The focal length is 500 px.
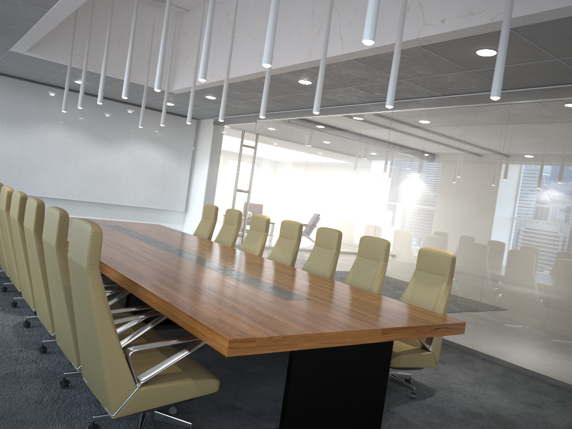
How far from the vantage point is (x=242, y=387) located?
4.38 metres

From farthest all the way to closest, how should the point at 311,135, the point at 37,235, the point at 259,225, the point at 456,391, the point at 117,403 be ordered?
the point at 311,135 → the point at 259,225 → the point at 456,391 → the point at 37,235 → the point at 117,403

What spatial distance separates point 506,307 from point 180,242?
437 cm

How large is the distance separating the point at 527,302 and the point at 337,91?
4.14 m

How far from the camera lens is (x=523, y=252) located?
20.1 feet

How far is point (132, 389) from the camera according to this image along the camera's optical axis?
2979mm

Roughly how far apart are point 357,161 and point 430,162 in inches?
59.9

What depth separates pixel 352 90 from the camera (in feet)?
25.1

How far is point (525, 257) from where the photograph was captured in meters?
6.11

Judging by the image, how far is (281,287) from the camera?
4537 mm

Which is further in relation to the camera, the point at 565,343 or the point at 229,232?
the point at 229,232

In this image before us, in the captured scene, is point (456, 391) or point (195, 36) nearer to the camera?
point (456, 391)

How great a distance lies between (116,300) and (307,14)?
4.39 metres

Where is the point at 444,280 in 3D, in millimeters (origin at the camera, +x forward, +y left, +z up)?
(5013, -1602, -670)

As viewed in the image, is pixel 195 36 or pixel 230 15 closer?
pixel 230 15

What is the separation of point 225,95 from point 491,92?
397 cm

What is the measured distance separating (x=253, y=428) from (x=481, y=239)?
4285 mm

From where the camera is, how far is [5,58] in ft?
29.3

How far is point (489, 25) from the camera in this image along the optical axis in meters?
4.43

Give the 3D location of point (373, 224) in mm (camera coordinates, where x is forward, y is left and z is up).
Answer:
(8138, -1436, -170)

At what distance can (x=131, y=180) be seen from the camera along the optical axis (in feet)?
40.9

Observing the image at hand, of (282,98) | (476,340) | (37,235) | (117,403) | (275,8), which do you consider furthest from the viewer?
(282,98)

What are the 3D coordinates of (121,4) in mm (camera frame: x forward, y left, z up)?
(8974, 2980, 3810)
